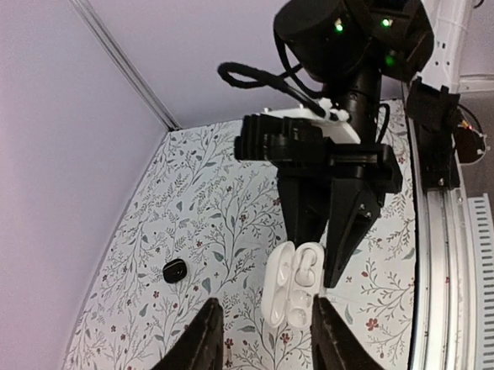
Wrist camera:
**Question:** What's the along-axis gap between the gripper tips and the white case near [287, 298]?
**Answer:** 0.067 metres

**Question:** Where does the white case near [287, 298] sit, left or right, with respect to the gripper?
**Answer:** right

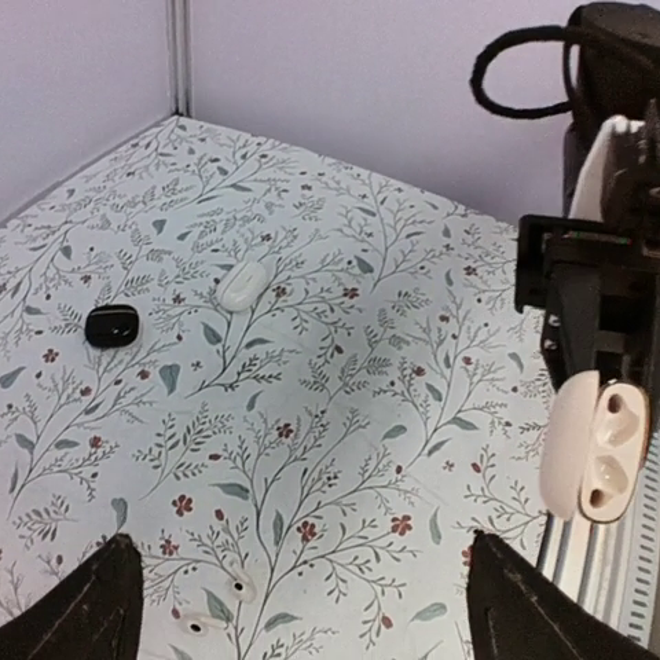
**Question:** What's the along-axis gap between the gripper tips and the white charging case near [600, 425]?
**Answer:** 0.052 metres

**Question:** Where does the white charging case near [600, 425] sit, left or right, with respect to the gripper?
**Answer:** right

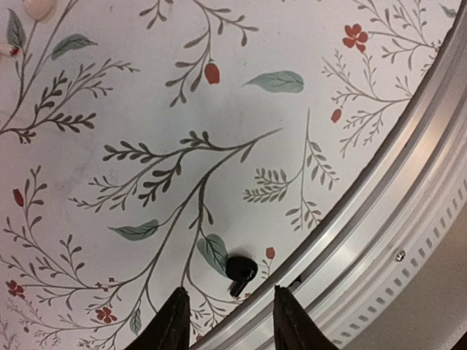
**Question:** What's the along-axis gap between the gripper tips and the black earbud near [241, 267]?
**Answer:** 0.036 metres

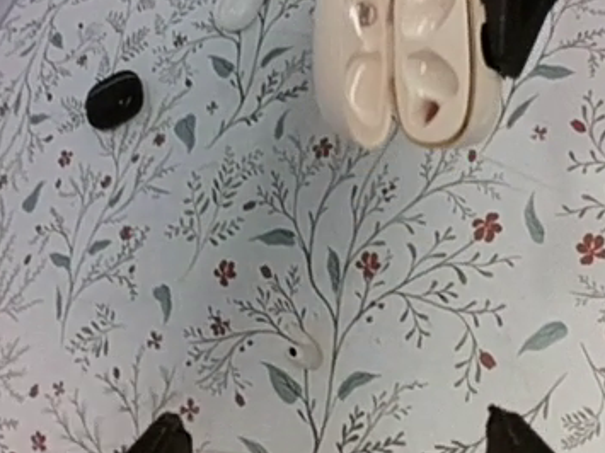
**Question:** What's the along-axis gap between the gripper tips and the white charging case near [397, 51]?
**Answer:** 0.082 metres

